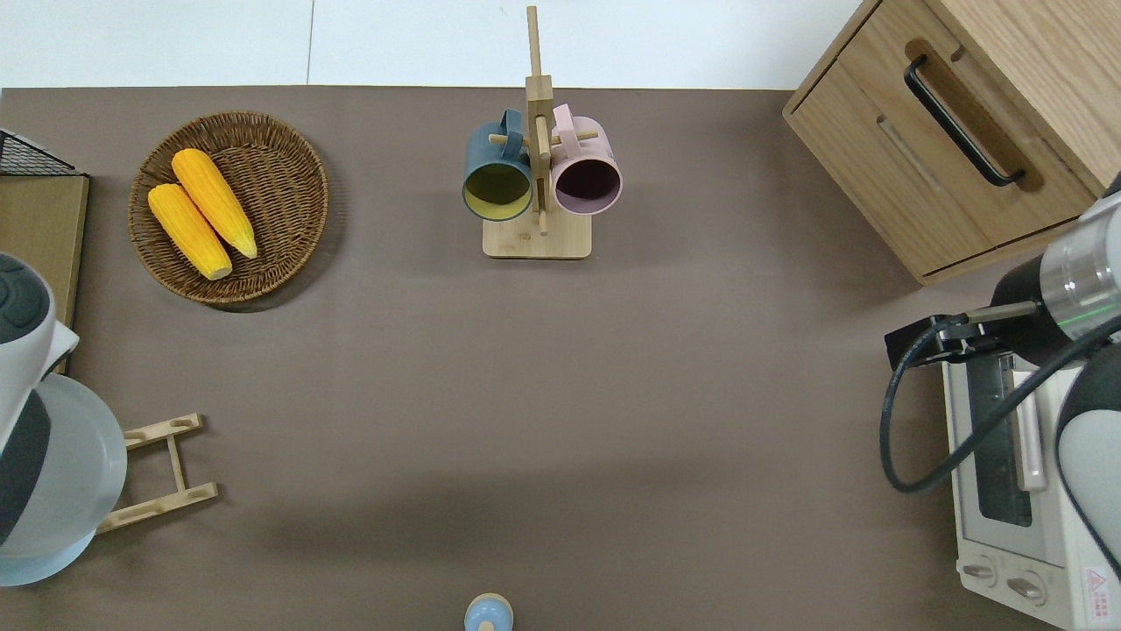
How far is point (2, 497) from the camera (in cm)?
32.0
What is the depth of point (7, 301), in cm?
32.4
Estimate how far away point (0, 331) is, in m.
0.316
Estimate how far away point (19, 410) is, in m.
0.341
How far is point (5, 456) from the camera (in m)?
0.326
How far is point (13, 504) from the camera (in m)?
0.327
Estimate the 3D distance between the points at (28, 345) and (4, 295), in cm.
2.9
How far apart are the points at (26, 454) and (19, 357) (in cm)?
5.6
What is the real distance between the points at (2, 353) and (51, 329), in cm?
3.7
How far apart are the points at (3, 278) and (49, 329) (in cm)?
3.6
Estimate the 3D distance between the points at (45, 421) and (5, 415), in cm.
2.8
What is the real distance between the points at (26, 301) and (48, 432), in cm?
8.2
